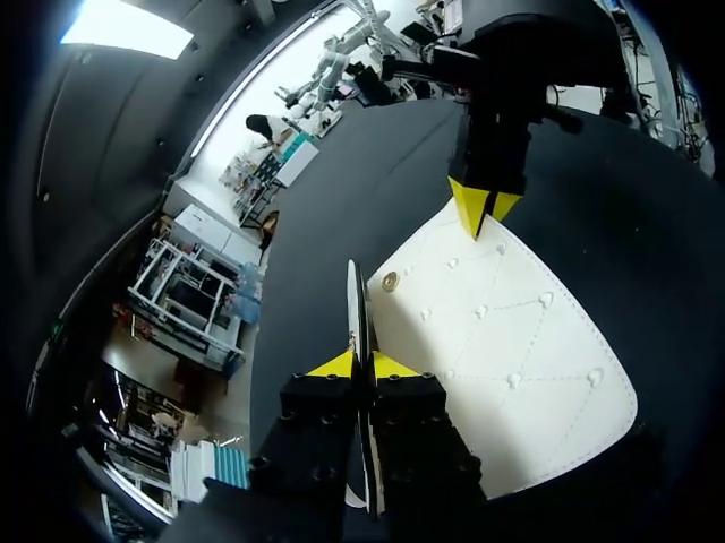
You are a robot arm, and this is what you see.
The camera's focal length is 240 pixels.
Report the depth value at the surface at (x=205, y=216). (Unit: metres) 4.374 m
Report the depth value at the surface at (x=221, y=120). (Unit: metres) 3.982 m
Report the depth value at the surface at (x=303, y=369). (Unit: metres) 0.317 m
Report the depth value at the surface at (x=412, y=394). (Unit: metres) 0.072 m
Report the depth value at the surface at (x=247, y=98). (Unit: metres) 3.870 m
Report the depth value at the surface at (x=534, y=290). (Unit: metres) 0.101 m
